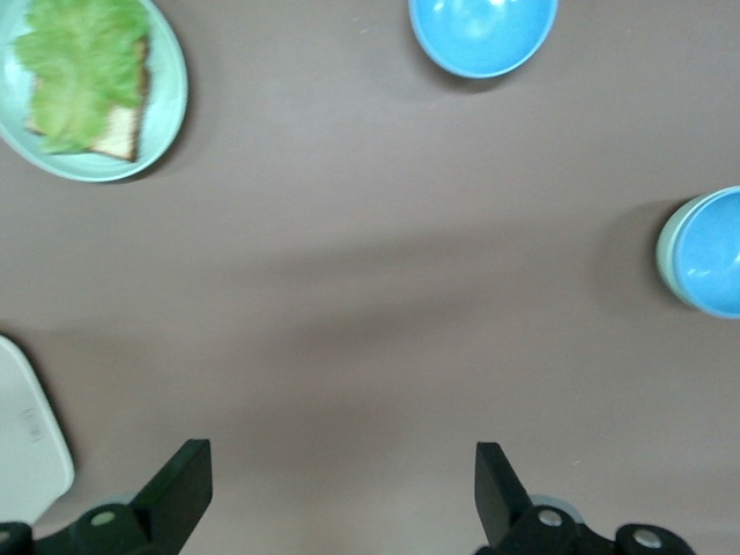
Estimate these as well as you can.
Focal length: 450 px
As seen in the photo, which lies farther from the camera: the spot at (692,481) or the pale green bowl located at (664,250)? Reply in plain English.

Depth comparison of the spot at (692,481) and the pale green bowl located at (664,250): the farther is the spot at (692,481).

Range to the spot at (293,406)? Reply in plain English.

From the lens, the spot at (293,406) is about 55.8 cm away.

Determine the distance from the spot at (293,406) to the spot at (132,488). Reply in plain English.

The distance of the spot at (293,406) from the spot at (132,488) is about 24.7 cm.

